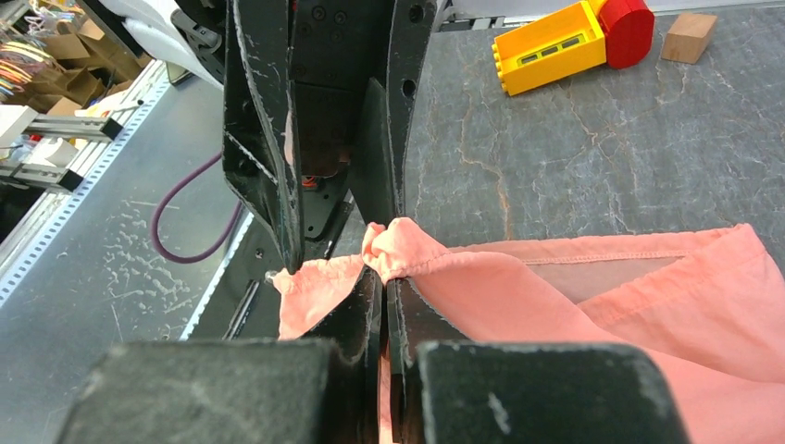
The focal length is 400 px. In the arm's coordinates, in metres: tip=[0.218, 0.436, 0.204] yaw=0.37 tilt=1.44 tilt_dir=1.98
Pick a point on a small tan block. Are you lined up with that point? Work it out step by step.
Small tan block: pixel (691, 32)
Where the gripper would land, going straight down: (386, 268)
Offset right in the picture ≈ 0.236 m
Offset up in the picture ≈ 0.269 m
Picture right, in the arm's axes = (cos(yaw), sin(yaw)) = (cos(0.37), sin(0.37)) = (0.932, 0.362)
Picture up, in the arm's axes = (-sin(yaw), cos(yaw)) = (-0.362, 0.932)
Move = offset right * picture right + offset up * picture up = 0.236 * (0.932, 0.362) + 0.269 * (-0.362, 0.932) = (0.123, 0.336) m
Goal = tip + move = (0.218, 0.436) + (0.123, 0.336) = (0.341, 0.772) m
Length of the move = sqrt(0.123^2 + 0.336^2) = 0.358 m
Lined up (within 0.02 m)? 0.358 >= 0.02, so no
